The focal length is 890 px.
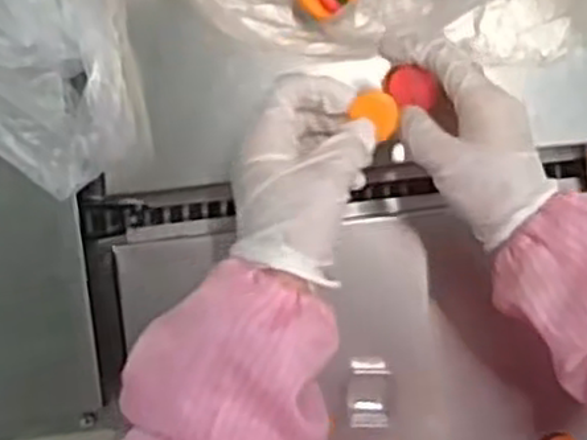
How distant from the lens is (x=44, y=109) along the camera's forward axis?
540mm

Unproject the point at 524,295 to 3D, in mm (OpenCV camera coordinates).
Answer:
(117, 38, 442)

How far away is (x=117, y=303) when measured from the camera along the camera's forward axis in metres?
0.595

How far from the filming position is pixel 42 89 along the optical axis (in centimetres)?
54.3

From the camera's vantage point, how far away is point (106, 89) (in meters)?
0.531

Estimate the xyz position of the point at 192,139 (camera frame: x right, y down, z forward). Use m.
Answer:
(-0.067, -0.054, 0.612)

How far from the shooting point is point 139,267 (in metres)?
0.588

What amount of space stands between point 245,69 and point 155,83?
64 millimetres

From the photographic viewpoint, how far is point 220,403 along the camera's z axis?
1.373 feet

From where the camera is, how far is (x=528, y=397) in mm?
606

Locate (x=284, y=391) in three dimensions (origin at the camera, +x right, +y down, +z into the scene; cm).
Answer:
(-0.3, 8.0, 41.9)

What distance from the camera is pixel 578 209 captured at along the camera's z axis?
17.89 inches

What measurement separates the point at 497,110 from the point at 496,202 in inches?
1.94

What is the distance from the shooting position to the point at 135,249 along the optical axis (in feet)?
1.936

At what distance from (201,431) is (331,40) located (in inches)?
10.70

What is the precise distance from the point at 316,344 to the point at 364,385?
16.6cm

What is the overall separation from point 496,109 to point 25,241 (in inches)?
11.82

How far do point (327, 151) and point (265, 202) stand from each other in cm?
4.2
